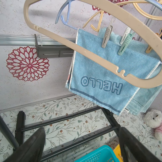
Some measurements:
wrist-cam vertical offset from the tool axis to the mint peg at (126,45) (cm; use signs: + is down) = -5.4
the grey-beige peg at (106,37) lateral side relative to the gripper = right
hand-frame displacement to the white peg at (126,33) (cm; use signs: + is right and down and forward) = [12.9, -8.3, 23.9]
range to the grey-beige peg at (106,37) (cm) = 28.5
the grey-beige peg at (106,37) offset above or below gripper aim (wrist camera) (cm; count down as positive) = -7.3
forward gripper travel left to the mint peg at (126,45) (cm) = 22.2
